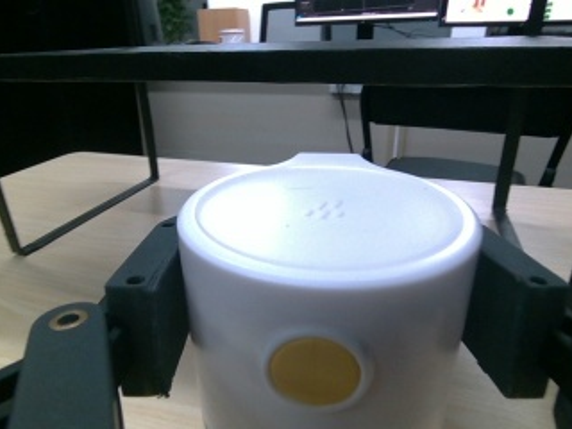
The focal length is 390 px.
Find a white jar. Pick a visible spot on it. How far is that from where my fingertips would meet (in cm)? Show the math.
Where the fingertips would meet: at (312, 237), depth ≈ 11.2 cm
White jar: at (331, 245), depth ≈ 6.6 cm
Forward = object depth - fingertip depth = 6.6 - 11.2 = -4.6 cm
Right of the fingertips ≈ 0.0 cm
Down from the fingertips ≈ -0.1 cm
Distance = √(forward² + right² + down²) = √((-4.6)² + 0.0² + (-0.1)²) = 4.6 cm
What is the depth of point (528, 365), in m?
0.073
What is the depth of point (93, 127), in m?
1.578
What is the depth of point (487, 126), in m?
0.905
